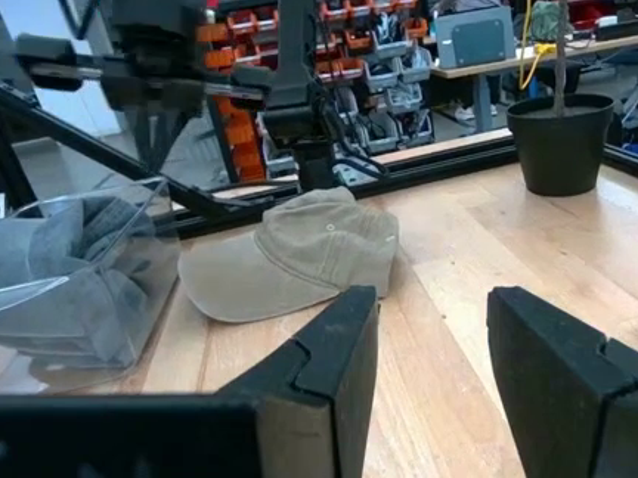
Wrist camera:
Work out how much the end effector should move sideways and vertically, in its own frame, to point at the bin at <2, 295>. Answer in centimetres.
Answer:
left by 27.4cm, then down by 11.1cm
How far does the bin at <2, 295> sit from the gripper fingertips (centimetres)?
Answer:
~35.0cm
